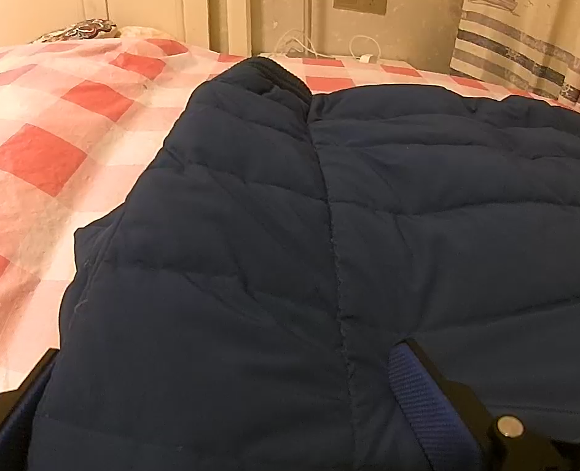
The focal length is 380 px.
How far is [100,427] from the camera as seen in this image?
7.5 centimetres

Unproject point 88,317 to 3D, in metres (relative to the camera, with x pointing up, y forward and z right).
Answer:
(-0.024, 0.096, -0.057)

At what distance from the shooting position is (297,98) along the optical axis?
22.5cm

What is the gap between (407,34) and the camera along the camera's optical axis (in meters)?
1.085

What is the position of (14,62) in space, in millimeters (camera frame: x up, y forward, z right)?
(197, 303, -292)

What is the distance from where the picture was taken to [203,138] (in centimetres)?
15.2

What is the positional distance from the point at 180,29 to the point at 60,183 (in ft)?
3.269

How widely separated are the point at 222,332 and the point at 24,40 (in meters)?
1.311

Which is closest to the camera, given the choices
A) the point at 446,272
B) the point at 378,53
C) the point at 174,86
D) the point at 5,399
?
the point at 5,399

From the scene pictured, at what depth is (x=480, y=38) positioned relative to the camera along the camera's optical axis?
822 mm

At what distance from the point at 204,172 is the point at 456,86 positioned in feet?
1.545

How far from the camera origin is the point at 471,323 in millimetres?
120

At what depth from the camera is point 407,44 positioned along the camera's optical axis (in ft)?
3.624

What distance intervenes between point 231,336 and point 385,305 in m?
0.052

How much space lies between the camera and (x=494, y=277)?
12.7cm

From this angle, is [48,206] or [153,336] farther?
[48,206]

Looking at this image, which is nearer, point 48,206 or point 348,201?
point 348,201
